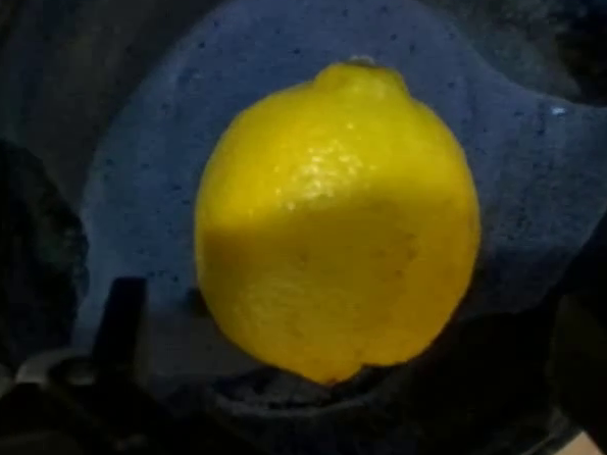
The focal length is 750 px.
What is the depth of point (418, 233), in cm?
16.8
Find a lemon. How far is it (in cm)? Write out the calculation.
Position in the image: (338, 214)
Edges: (270, 96), (399, 362)
Apparent span = √((399 - 270)² + (362 - 96)²) = 296 px
Real span ≈ 7.2 cm
Distance from the camera = focal length · real span / apparent span = 750 · 7.2 / 296 = 18.2 cm
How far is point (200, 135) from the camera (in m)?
0.197
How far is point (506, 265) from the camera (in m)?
0.231
